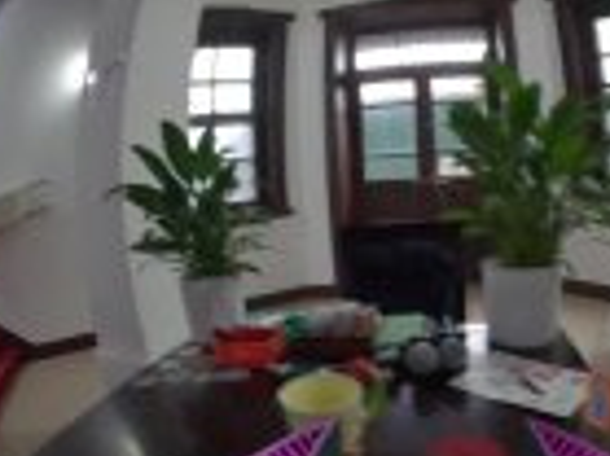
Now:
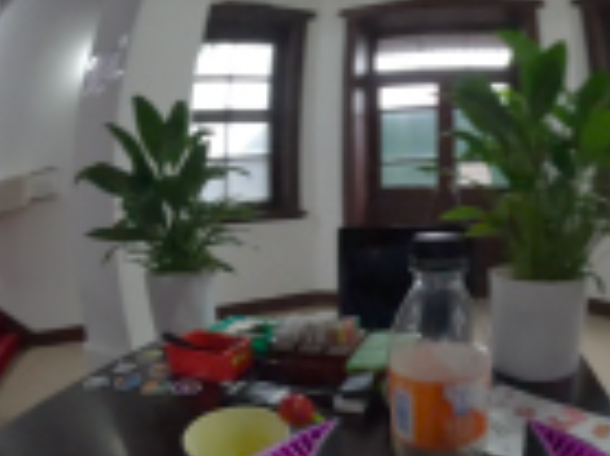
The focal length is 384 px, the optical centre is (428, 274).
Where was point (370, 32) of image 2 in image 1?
[349, 31]
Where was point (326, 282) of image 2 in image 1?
[320, 277]
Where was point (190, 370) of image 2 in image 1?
[238, 359]
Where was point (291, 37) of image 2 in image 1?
[272, 39]
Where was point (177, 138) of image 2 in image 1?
[204, 156]
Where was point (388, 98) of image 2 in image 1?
[368, 95]
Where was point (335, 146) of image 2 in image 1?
[319, 144]
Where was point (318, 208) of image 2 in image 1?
[304, 205]
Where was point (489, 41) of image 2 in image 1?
[464, 35]
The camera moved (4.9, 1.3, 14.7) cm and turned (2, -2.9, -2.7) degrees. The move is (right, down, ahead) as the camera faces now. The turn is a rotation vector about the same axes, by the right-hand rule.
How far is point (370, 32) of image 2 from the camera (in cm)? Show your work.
Same point in image 1: (349, 31)
Lens distortion: too large to triangulate
Depth ≈ 300.0 cm
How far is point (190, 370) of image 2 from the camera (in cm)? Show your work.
Same point in image 1: (238, 359)
Lens distortion: too large to triangulate
Depth ≈ 53.1 cm
